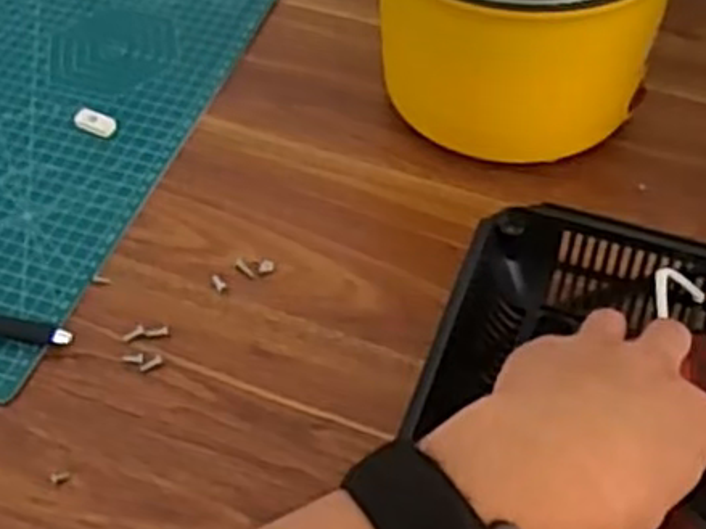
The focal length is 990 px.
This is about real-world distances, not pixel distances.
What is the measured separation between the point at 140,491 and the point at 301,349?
106mm

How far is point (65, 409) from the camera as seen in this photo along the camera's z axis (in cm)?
49.2

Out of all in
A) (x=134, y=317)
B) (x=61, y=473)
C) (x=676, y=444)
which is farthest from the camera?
(x=134, y=317)

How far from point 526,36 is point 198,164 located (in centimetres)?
20.7

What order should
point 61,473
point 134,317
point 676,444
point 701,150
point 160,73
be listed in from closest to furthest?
point 676,444
point 61,473
point 134,317
point 701,150
point 160,73

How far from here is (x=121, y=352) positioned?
1.680ft

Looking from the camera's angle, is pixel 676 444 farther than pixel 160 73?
No

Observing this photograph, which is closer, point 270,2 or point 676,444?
point 676,444

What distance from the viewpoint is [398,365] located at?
0.50 meters

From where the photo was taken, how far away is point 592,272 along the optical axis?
0.51 meters

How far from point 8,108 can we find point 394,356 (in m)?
0.31

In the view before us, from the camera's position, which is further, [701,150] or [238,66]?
[238,66]

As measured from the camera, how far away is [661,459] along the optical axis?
0.992 feet

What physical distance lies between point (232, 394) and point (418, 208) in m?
0.16

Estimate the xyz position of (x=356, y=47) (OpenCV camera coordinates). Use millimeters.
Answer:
(2, -148, 674)

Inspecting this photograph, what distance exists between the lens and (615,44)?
54.2 centimetres

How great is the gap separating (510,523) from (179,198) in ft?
1.20

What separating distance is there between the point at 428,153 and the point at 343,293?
4.77 inches

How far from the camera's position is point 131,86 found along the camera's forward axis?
64.4 cm

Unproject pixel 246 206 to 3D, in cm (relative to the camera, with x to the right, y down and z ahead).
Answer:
(-6.2, -3.4, 57.6)

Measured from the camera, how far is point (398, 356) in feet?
1.66

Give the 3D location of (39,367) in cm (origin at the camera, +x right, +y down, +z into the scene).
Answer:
(-16.2, 5.3, 50.8)

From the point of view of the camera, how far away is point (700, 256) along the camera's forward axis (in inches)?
19.33
